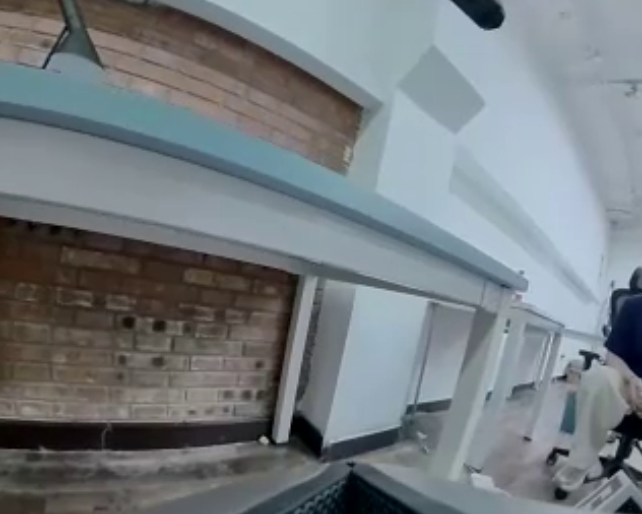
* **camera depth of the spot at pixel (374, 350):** 1086 mm
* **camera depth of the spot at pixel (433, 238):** 331 mm
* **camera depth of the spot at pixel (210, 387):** 956 mm
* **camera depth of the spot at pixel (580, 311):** 3662 mm
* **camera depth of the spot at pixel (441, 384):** 1629 mm
